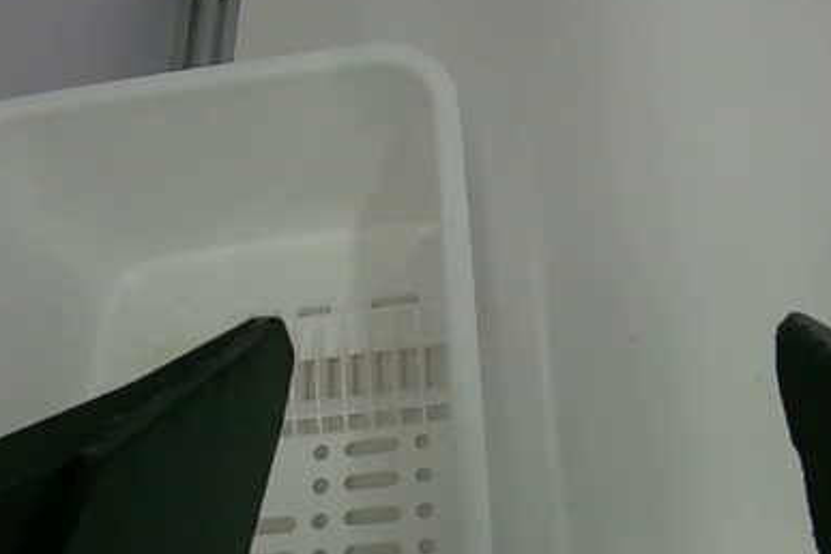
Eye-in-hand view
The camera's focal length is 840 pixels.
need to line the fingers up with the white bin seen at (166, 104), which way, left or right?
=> left
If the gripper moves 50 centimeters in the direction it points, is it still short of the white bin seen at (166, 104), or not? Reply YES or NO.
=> NO
